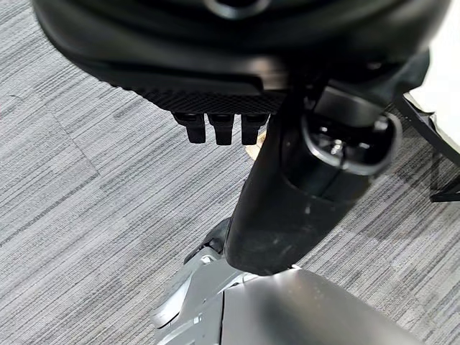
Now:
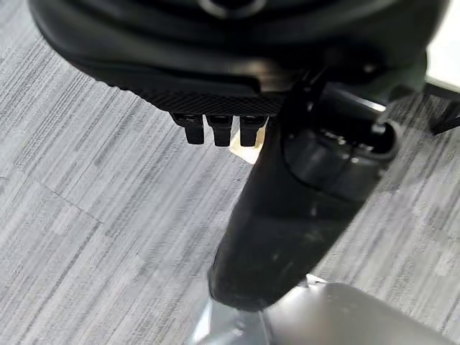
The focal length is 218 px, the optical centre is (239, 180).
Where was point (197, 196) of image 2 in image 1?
[201, 182]
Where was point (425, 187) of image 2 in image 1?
[409, 247]
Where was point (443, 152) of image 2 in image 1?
[434, 220]
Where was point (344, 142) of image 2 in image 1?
on the gripper
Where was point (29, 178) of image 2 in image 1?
[44, 107]
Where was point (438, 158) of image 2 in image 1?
[429, 224]
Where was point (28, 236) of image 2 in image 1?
[22, 163]
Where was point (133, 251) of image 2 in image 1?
[121, 212]
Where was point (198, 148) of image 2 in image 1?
hidden
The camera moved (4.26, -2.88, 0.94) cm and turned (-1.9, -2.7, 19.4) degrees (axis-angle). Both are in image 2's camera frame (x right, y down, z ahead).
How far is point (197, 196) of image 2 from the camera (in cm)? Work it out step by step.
Same point in image 1: (201, 182)
Lens distortion: small
Without the rotation = (201, 182) rotated by (1.9, 2.7, -19.4) degrees = (213, 186)
Disparity in x = 213 - 197 = 16 px
Pixels from centre = 213 - 239 = -26 px
Depth = (focal length * move right - pixels from centre * move ahead) / disparity = (218 * 4.26 - (-26) * 0.94) / 16 = (928.68 - (-24.44)) / 16 = 953.12 / 16 = 59.6 cm
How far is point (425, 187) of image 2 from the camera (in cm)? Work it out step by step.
Same point in image 1: (409, 247)
Lens distortion: small
Without the rotation = (409, 247) rotated by (1.9, 2.7, -19.4) degrees = (437, 178)
Disparity in x = 437 - 425 = 12 px
Pixels from centre = 437 - 239 = 198 px
Depth = (focal length * move right - pixels from centre * move ahead) / disparity = (218 * 4.26 - 198 * 0.94) / 12 = (928.68 - 186.12) / 12 = 742.56 / 12 = 61.9 cm
